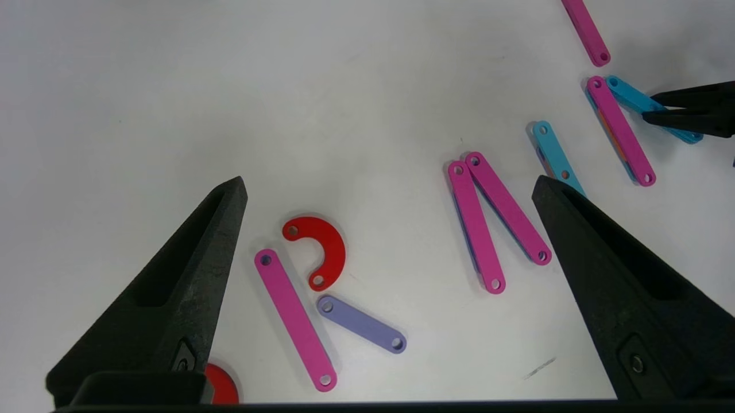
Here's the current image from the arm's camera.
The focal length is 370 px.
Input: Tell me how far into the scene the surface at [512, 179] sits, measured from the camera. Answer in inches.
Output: roughly 15 inches
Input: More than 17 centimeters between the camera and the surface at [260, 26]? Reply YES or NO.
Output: YES
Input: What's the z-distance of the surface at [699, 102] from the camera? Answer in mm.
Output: roughly 366 millimeters
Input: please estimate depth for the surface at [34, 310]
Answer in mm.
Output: roughly 297 millimeters
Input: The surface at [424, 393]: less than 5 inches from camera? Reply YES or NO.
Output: NO
